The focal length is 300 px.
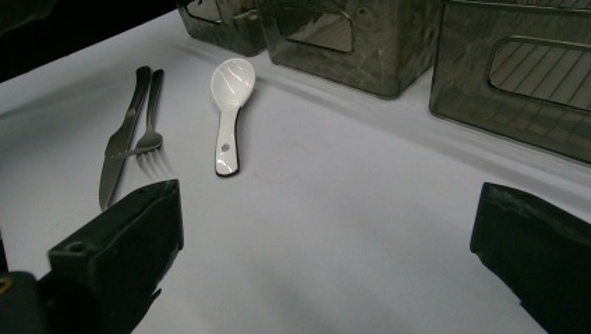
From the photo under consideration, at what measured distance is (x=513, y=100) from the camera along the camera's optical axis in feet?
0.568

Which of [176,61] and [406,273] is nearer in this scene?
[406,273]

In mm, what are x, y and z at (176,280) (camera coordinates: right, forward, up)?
(-64, 161, -61)

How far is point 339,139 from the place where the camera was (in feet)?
0.698

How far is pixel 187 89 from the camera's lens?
0.315 meters

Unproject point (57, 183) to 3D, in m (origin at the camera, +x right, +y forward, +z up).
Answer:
(-0.195, 0.247, -0.013)

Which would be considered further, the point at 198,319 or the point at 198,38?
the point at 198,38

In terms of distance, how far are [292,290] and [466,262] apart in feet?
0.266

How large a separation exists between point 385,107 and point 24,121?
39.2 centimetres

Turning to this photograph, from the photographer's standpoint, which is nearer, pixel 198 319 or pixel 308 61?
pixel 198 319

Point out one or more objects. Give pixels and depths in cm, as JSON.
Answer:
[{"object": "fork", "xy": [148, 118], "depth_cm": 28.3}, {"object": "white ceramic spoon", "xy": [229, 105], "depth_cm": 26.0}]

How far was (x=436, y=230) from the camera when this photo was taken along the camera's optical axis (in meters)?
0.150

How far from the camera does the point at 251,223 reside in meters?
0.178

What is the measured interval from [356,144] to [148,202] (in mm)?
155

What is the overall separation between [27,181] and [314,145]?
0.818 feet

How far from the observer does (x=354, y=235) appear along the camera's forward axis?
0.518 ft

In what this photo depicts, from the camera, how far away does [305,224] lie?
169 mm

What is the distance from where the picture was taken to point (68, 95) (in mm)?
369
